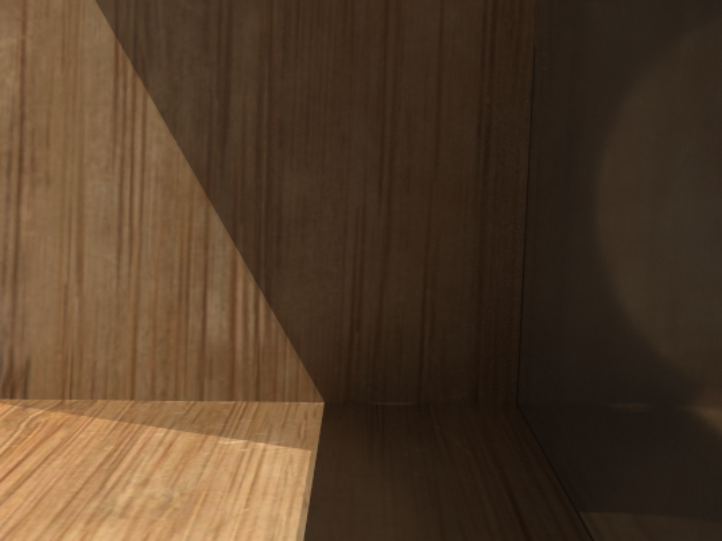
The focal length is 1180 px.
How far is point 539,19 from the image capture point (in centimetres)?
60

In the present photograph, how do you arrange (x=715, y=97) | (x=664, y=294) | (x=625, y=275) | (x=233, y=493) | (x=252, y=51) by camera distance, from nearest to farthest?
(x=715, y=97), (x=664, y=294), (x=625, y=275), (x=233, y=493), (x=252, y=51)

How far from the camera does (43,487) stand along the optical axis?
0.49 m

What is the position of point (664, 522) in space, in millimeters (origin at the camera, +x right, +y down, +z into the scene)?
(83, 70, 324)

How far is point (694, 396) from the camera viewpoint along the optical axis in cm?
30

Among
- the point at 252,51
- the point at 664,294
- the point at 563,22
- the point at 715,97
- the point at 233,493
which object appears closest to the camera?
the point at 715,97

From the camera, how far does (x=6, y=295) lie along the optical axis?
2.07ft

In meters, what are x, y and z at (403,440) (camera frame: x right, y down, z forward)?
(0.02, 0.08, 0.56)

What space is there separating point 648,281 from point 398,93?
0.96 feet

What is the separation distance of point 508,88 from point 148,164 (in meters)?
0.19

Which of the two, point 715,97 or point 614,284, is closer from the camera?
point 715,97

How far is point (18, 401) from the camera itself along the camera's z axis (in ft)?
2.07

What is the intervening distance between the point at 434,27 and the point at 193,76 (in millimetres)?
123

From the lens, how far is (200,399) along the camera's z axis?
64 centimetres

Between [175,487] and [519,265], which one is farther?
[519,265]

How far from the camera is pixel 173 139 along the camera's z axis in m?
0.62

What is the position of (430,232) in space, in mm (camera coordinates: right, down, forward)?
(36, -20, 626)

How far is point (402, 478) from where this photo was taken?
500 millimetres

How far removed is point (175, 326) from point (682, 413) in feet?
1.21

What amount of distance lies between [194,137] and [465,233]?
14 cm

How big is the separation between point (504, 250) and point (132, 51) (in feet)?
0.70

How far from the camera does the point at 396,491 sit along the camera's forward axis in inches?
18.9
